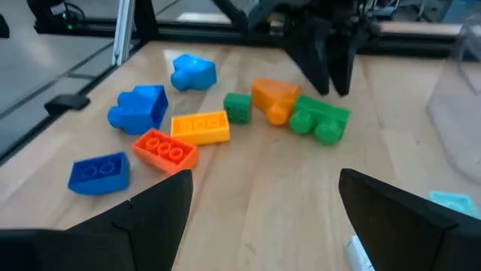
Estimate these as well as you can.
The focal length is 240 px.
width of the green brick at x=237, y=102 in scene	3.2 cm
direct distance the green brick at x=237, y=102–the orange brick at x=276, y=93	4.9 cm
